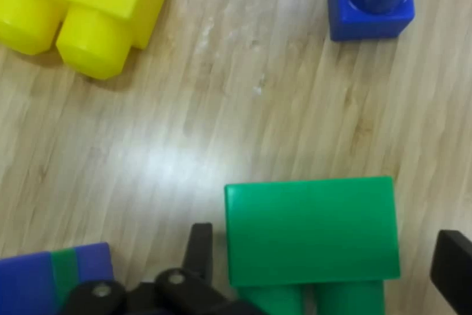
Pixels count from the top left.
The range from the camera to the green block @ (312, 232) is 15 centimeters.
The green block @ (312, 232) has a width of 6 centimeters.
